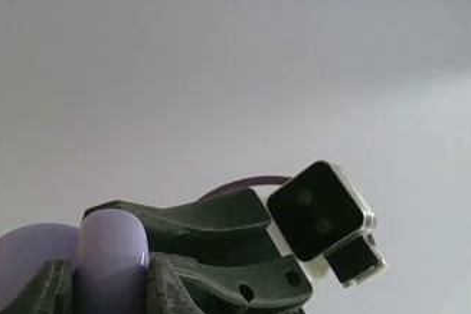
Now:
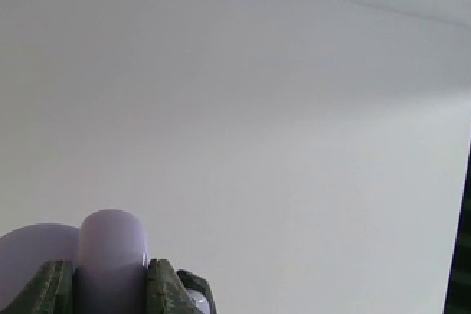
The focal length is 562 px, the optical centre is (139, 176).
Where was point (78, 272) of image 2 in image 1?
on the gripper
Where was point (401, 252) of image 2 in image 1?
[437, 234]
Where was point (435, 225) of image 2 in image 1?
out of view
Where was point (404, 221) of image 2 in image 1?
[438, 201]
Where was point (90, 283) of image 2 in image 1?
moved
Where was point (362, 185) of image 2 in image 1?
[392, 167]
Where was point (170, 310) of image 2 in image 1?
on the gripper
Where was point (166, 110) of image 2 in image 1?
[189, 102]
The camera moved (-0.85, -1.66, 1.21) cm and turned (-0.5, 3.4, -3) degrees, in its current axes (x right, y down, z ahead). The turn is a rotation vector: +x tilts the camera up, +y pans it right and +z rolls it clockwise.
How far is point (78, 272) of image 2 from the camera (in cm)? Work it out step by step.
In image 1: it moves with the camera, so can't triangulate
Depth by eye ~ 14.3 cm
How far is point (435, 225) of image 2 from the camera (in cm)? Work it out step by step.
In image 1: out of view, so can't triangulate
Depth by eye ~ 93.1 cm
